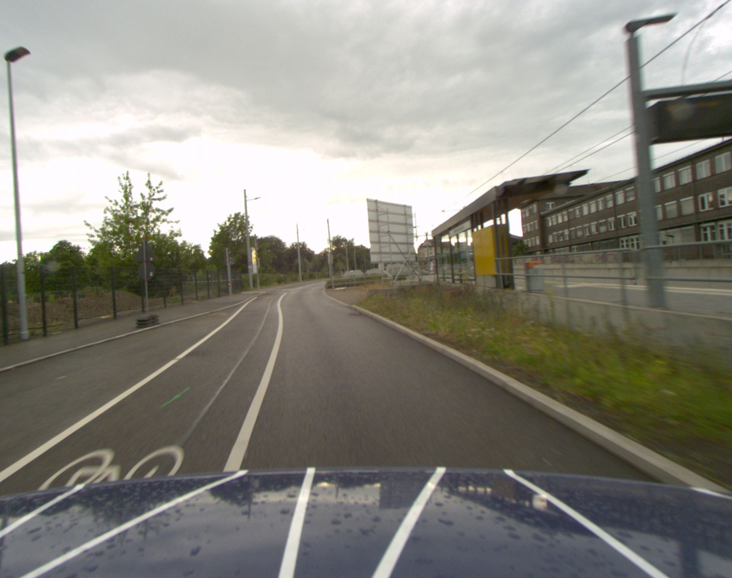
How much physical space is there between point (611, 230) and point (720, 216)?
22.0m

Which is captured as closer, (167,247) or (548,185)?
(548,185)

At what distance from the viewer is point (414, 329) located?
10.2 meters

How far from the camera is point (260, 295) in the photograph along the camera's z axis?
1144 inches

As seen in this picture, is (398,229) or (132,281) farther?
(132,281)

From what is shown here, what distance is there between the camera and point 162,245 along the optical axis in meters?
37.3

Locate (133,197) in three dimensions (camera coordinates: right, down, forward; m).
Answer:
(-23.10, -9.03, 34.75)

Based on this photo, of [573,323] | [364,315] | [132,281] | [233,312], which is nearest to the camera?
[573,323]

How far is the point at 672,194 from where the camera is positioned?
56.1 meters

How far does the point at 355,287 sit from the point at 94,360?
84.3 feet

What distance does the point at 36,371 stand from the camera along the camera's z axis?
675 centimetres

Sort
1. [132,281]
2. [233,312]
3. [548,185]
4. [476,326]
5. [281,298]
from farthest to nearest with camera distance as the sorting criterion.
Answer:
[132,281] → [281,298] → [233,312] → [548,185] → [476,326]

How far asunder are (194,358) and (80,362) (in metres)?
2.48

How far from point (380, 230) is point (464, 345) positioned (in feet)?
37.1

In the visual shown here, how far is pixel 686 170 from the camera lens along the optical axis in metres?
53.6

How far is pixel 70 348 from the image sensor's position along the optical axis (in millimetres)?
8829

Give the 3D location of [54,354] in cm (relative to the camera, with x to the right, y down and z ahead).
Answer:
(-740, 156, 819)

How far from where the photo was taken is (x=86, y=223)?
112ft

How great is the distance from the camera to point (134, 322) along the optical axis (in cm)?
1360

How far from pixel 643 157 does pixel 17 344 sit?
14.2m

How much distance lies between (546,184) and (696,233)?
175 feet

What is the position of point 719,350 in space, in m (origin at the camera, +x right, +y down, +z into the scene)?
(3.40, 0.60, 4.36)

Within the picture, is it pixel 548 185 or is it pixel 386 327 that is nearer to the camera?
pixel 386 327
